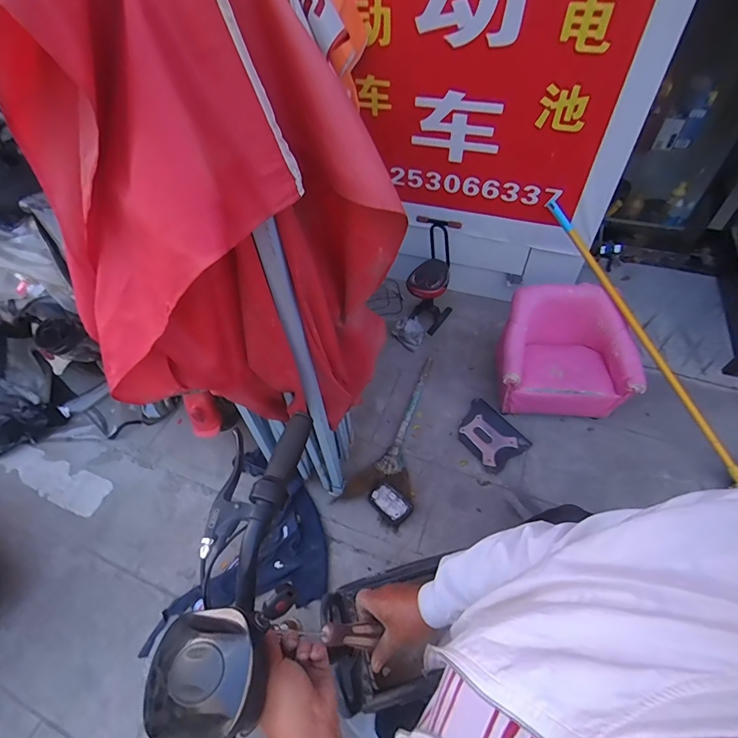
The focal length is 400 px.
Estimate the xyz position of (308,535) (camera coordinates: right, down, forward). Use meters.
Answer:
(-0.215, 0.594, 1.415)

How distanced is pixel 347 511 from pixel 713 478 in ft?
4.695

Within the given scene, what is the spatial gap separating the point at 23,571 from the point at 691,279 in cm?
326.8

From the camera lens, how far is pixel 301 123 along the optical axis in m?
0.520

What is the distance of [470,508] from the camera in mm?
1470

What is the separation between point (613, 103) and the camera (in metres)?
1.227

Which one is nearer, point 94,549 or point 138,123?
point 138,123

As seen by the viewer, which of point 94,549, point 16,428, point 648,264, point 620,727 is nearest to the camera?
point 620,727

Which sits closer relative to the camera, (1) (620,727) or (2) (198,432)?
(1) (620,727)

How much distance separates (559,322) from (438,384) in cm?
56.0

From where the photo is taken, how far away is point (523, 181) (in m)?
1.626

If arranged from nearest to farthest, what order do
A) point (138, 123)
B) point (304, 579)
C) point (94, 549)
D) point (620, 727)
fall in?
point (620, 727), point (138, 123), point (304, 579), point (94, 549)

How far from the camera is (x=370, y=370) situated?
44.07 inches

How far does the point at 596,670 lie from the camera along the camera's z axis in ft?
0.728

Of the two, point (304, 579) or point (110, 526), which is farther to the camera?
point (110, 526)

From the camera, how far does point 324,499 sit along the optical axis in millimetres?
1494

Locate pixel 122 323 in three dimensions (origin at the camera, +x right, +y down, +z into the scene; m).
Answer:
(-0.373, -0.069, 0.600)

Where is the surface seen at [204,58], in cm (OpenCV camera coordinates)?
(-17.3, -32.7, 41.7)

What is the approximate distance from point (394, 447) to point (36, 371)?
1.723 metres

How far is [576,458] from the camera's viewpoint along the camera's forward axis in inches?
62.48

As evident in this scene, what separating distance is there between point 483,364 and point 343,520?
3.131 ft

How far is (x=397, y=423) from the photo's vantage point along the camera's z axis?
1727 millimetres

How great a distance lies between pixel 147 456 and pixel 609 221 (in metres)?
2.591
